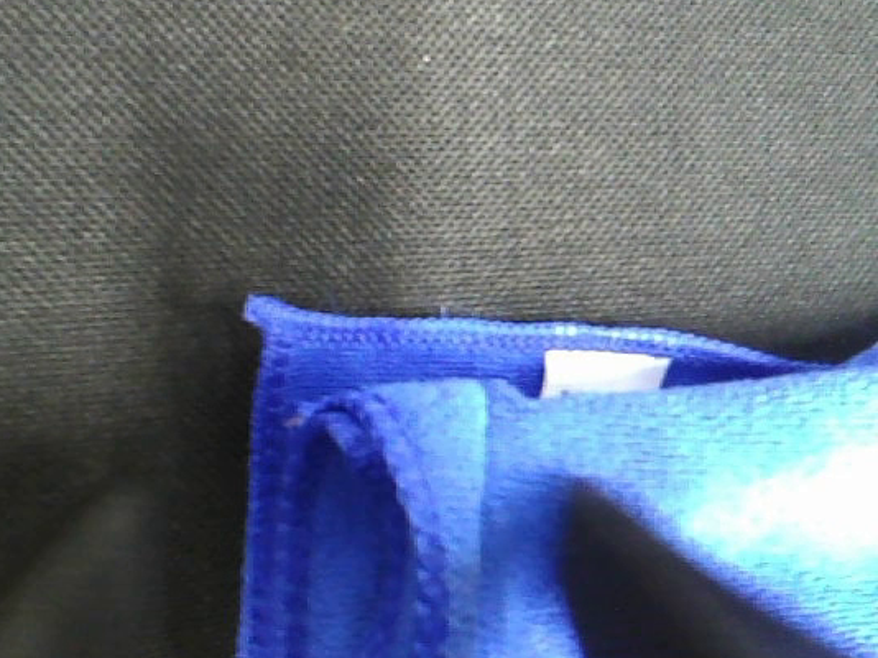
Prompt: In the image from the wrist camera, what shift lines the gripper up on the towel at [566, 540]? Answer in cm.
Response: 3.2cm to the right and 0.0cm down

